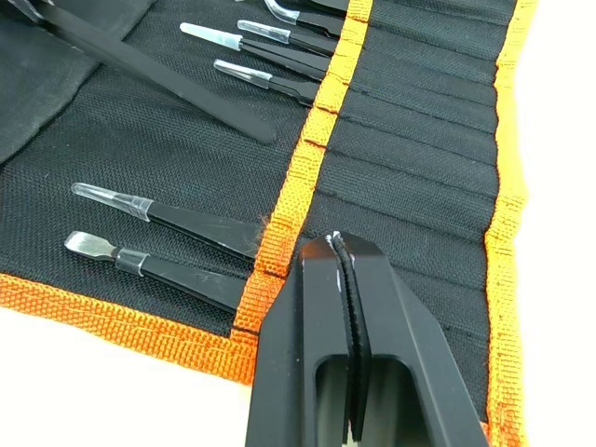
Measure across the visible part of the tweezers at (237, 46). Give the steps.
Real size ≈ 5.9 cm
Edges: (185, 33), (326, 69)
Apparent size = sqrt((326 - 185)^2 + (69 - 33)^2) = 146 px
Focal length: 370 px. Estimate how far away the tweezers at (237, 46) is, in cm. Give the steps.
Depth = focal length * real size / apparent size = 370 * 5.9 / 146 = 15.0 cm
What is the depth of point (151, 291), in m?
0.099
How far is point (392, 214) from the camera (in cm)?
11.4
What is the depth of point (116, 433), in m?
0.086
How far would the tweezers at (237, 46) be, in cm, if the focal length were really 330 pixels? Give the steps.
Depth = focal length * real size / apparent size = 330 * 5.9 / 146 = 13.3 cm
